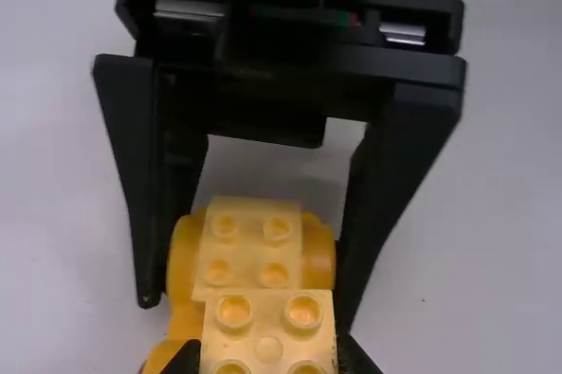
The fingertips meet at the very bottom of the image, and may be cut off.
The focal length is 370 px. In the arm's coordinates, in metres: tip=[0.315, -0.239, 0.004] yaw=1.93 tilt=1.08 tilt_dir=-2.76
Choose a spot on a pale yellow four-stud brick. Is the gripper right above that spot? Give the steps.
Pale yellow four-stud brick: at (268, 356)
Going straight down, the gripper lands at: (268, 359)
Offset right in the picture ~ 0.001 m
Offset up in the picture ~ -0.001 m
Picture right, in the arm's axes = (cos(yaw), sin(yaw)) = (cos(1.93), sin(1.93)) = (-0.352, 0.936)
Picture up, in the arm's axes = (-sin(yaw), cos(yaw)) = (-0.936, -0.352)
Move = offset right * picture right + offset up * picture up = 0.001 * (-0.352, 0.936) + (-0.001) * (-0.936, -0.352) = (0.001, 0.001) m
Target = tip + move = (0.315, -0.239) + (0.001, 0.001) = (0.316, -0.238) m
Length of the move = sqrt(0.001**2 + 0.001**2) = 0.001 m
Lined up (within 0.02 m)? 0.001 < 0.02, so yes
